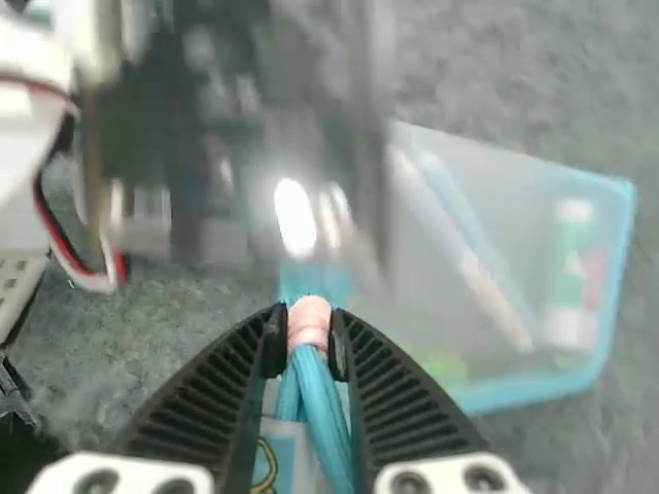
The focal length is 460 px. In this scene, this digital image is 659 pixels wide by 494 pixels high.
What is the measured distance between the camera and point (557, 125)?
296 millimetres

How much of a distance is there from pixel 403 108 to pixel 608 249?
0.521 feet

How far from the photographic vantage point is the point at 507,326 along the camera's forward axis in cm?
28.5

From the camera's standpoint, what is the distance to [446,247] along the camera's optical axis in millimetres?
280

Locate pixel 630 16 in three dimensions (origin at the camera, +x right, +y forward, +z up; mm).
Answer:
(195, 308, 154)

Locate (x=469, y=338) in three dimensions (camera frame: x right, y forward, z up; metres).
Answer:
(0.079, 0.281, -0.055)

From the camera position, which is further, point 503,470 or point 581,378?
point 581,378

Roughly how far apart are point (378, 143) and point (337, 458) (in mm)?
193

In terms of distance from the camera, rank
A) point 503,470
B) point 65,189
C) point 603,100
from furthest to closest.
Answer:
1. point 603,100
2. point 65,189
3. point 503,470

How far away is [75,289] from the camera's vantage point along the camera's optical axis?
0.25 m

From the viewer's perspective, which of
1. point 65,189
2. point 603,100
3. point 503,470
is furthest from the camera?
point 603,100

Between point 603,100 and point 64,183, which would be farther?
point 603,100

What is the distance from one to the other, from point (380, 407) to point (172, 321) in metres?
0.19

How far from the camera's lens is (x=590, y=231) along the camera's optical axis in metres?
0.30

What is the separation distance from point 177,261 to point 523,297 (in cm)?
20.7

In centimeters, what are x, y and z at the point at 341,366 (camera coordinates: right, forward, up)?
(0.1, 12.0, -3.1)

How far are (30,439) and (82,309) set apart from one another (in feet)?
0.24

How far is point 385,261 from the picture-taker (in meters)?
0.27

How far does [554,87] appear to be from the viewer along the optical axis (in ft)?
0.97

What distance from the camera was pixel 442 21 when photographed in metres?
0.29

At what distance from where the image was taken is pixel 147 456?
0.08 m

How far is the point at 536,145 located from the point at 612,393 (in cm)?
16.2

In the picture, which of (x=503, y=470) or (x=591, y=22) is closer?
(x=503, y=470)
